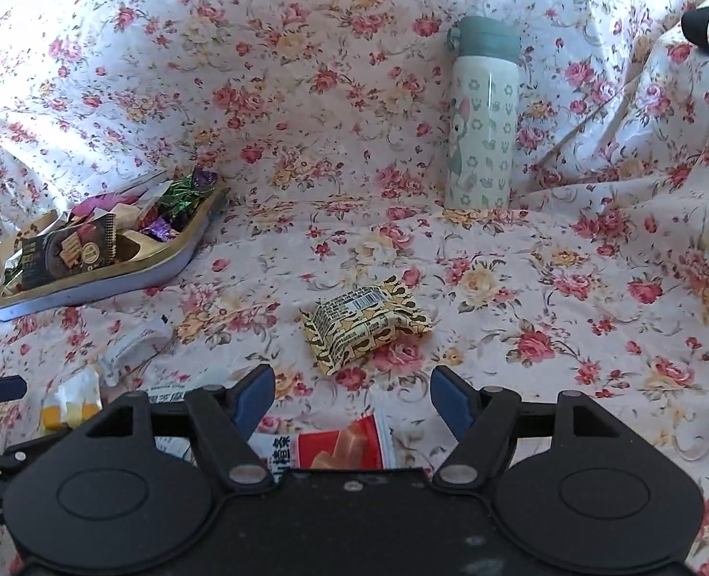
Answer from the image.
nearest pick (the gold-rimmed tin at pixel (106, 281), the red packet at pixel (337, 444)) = The red packet
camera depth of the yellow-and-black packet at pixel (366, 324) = 19 cm
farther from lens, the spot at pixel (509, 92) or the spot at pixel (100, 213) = The spot at pixel (100, 213)
